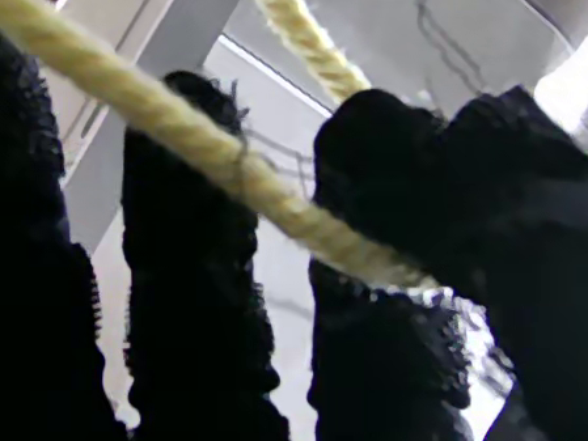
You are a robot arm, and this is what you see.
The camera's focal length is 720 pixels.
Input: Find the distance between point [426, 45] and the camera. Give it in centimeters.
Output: about 59.2 centimeters
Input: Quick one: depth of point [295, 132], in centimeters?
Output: about 54.2 centimeters
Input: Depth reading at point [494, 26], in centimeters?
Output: about 62.2 centimeters
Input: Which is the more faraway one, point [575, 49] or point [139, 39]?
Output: point [575, 49]
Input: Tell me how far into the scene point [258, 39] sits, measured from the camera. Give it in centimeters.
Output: about 50.4 centimeters
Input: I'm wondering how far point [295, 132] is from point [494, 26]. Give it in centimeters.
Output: about 20.4 centimeters
